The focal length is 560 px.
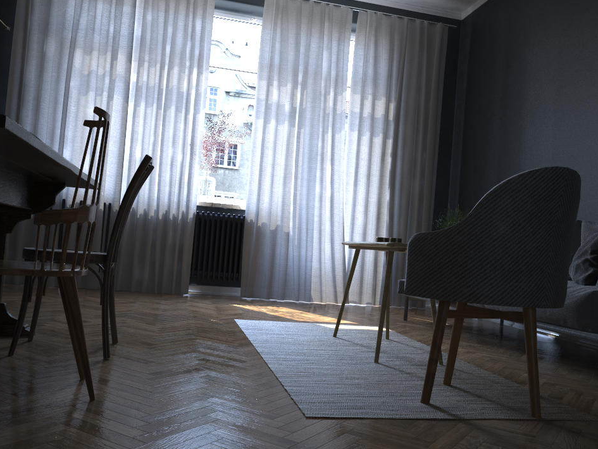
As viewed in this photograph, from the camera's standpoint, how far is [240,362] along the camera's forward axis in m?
2.30

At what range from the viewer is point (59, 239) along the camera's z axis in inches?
186

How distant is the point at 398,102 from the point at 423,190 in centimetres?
87

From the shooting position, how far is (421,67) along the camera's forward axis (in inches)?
215

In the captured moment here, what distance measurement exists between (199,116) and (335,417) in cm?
378

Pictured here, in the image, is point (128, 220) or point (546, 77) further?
point (128, 220)

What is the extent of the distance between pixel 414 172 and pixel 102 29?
3.08m

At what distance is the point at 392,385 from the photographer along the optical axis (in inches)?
81.8

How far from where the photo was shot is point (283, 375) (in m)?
2.11

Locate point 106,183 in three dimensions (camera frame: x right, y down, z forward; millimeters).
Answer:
(-1646, -346, 4828)

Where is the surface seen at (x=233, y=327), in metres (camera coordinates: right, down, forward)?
(-0.38, 0.59, 3.23)

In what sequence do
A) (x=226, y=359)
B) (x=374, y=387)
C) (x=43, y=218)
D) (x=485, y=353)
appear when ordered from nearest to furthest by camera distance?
(x=43, y=218) < (x=374, y=387) < (x=226, y=359) < (x=485, y=353)

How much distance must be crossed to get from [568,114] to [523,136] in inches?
21.1

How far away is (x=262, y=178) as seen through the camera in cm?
504

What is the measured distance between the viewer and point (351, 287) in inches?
207

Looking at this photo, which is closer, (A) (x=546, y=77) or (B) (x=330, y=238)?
(A) (x=546, y=77)

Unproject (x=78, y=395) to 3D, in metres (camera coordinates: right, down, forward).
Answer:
(-0.65, 0.51, 1.67)

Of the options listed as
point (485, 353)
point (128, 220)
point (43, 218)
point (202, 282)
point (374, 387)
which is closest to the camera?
point (43, 218)

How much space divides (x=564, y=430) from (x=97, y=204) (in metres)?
1.57

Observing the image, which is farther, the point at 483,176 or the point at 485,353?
the point at 483,176

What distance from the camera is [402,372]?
7.63 feet

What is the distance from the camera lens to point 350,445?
1411 mm

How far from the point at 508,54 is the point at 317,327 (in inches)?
119
